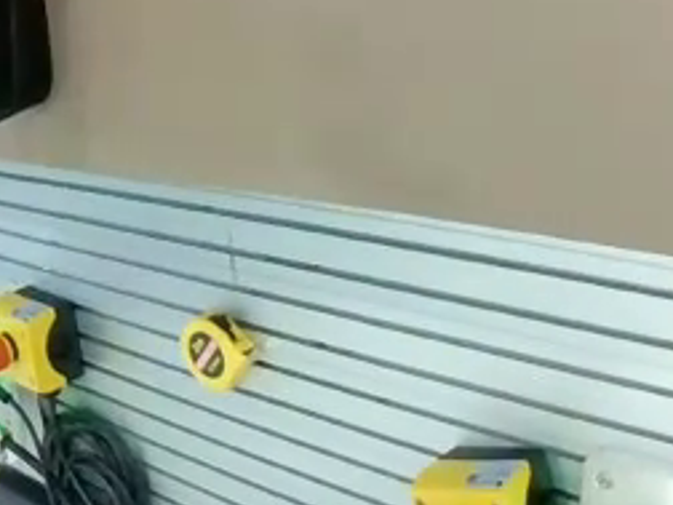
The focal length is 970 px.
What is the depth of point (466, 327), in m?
0.605
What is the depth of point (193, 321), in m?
0.759
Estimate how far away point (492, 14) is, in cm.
37.2
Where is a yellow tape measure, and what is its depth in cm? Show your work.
Pixel: (220, 348)
Endpoints: (189, 323), (242, 376)
Apparent size = √((242 - 189)² + (376 - 323)²) = 75 px
Physical size ≈ 5.9 cm
Distance from the camera = focal length × physical size / apparent size = 970 × 5.9 / 75 = 76.3 cm
